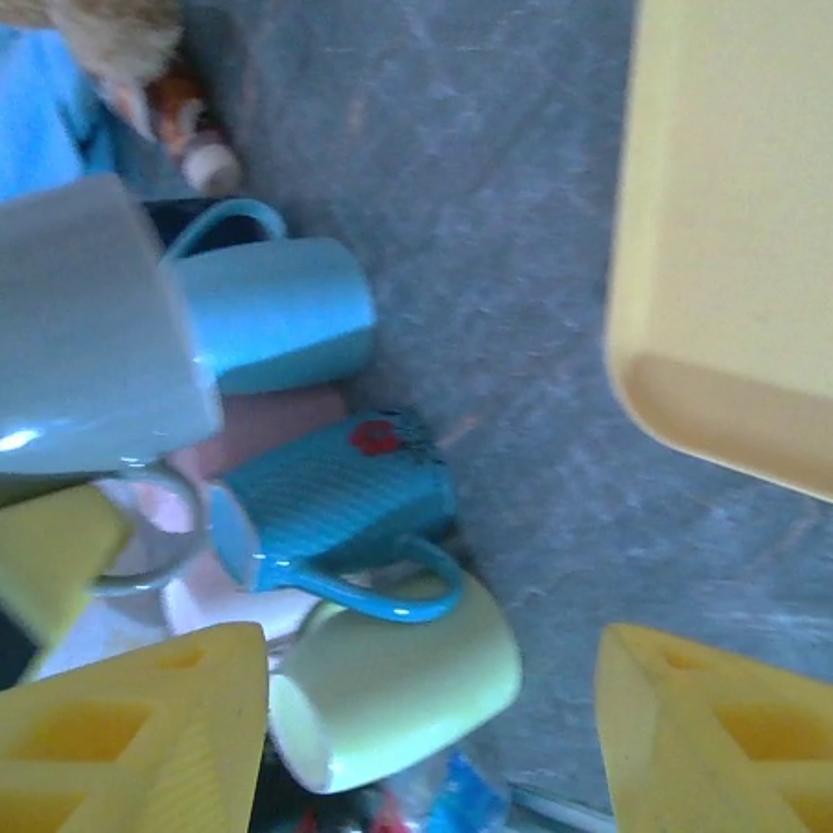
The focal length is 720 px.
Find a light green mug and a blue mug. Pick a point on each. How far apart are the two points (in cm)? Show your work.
Light green mug: pixel (408, 695), depth ~ 31.9 cm
Blue mug: pixel (286, 308), depth ~ 36.2 cm
Gap in the image plane ~ 18.7 cm
Depth gap = 36.2 - 31.9 = 4.3 cm
Distance = sqrt(gap in the image plane**2 + depth gap**2) = sqrt(18.7**2 + 4.3**2) = 19.2 cm
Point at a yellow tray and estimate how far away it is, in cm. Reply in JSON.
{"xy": [828, 225], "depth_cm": 21.1}
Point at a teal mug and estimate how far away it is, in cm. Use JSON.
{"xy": [341, 492], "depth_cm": 33.6}
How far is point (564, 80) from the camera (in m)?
0.273
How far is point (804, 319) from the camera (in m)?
0.221
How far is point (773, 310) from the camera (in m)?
0.228
